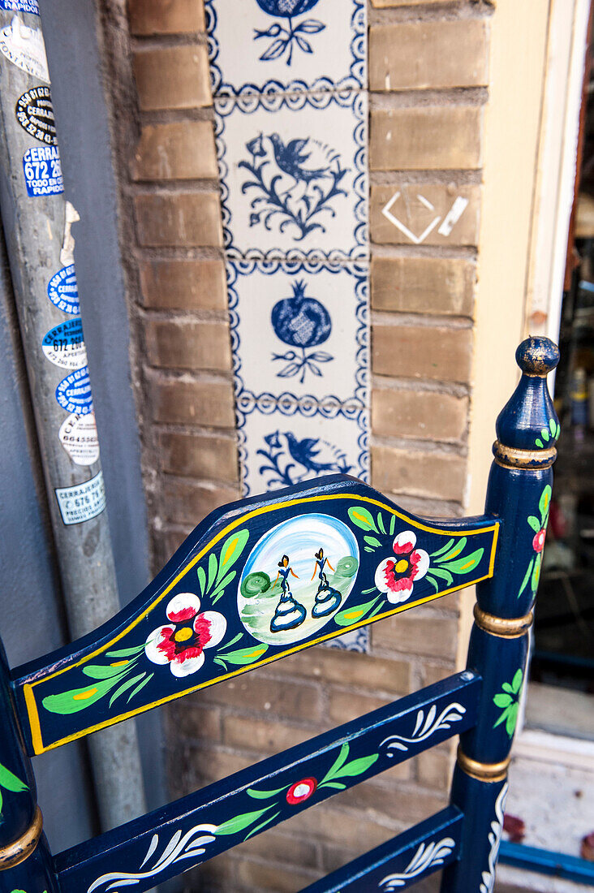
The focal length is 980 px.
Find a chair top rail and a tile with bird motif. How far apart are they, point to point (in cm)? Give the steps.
Chair top rail: at (251, 600), depth ≈ 64.9 cm
Tile with bird motif: at (294, 177), depth ≈ 91.5 cm
Gap in the image plane ≈ 35.5 cm
Depth gap = 91.5 - 64.9 = 26.6 cm
Total distance = √(gap in the image plane² + depth gap²) = √(35.5² + 26.6²) = 44.4 cm
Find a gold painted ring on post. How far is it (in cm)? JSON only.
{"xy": [523, 456], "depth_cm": 72.3}
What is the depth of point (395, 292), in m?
0.926
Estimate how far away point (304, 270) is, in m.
0.942
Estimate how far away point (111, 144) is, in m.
0.962
